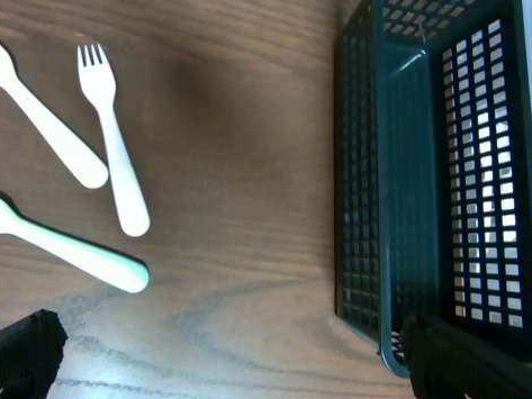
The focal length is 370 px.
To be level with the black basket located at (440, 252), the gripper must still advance twenty centimetres.
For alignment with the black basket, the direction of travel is right.
